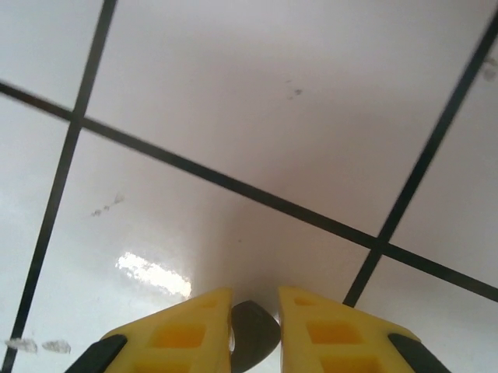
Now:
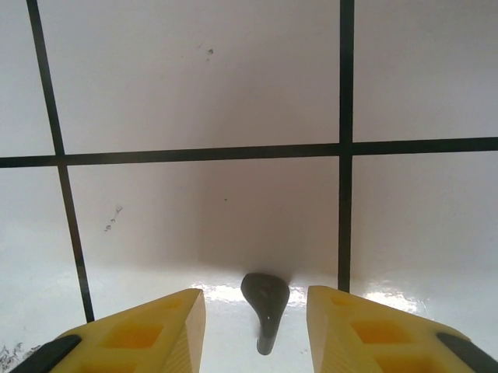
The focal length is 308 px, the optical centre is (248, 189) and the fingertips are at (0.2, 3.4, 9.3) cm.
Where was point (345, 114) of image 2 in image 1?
[395, 215]
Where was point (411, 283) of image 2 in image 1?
out of view
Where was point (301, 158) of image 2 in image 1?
[334, 236]
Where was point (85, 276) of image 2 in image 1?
[40, 263]
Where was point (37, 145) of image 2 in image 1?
[56, 89]
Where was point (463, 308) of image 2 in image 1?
out of view
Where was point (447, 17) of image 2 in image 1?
out of view
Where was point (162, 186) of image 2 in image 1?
[178, 197]
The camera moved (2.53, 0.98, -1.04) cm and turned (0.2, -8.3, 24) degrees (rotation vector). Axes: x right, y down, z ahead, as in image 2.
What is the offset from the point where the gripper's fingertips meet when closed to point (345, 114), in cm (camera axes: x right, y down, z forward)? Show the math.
Same point in image 1: (395, 215)
Lens distortion: small
Without the rotation = (395, 215) rotated by (-0.2, 8.3, -24) degrees = (451, 141)
Shift in x = 451 - 345 = 106 px
Pixels from centre = 451 - 248 = 203 px
Depth = (focal length * move right - pixels from centre * move ahead) / shift = (308 * 2.53 - 203 * (-1.04)) / 106 = (779.24 - (-211.12)) / 106 = 990.36 / 106 = 9.3 cm
Right of the camera = (x - centre x) * depth / focal length = (345 - 248) * 9.3 / 308 = 2.9 cm
Down from the camera = (y - centre y) * depth / focal length = (114 - 189) * 9.3 / 308 = -2.3 cm
From the fingertips = (right, down, depth) - fingertips = (2.9, -2.3, 9.3) - (0.2, 3.4, 9.3) = (2.7, -5.7, 0.0) cm
Would the fingertips close on that exact spot? no
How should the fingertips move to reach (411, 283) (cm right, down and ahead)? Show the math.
Same point in image 1: out of view, so can't triangulate
Depth ~ 10.1 cm
Right of the camera = (x - centre x) * depth / focal length = (411 - 248) * 10.1 / 308 = 5.3 cm
Down from the camera = (y - centre y) * depth / focal length = (283 - 189) * 10.1 / 308 = 3.1 cm
From the fingertips = (right, down, depth) - fingertips = (5.3, 3.1, 10.1) - (0.2, 3.4, 9.3) = (5.1, -0.3, 0.8) cm
Would the fingertips close on that exact spot? no
